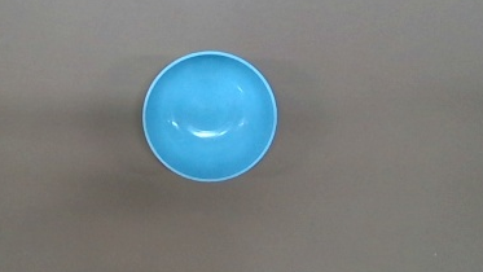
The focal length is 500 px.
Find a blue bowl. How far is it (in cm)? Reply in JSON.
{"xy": [210, 112], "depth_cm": 55.3}
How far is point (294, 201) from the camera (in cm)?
57.7
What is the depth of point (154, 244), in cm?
58.8
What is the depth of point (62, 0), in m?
0.536
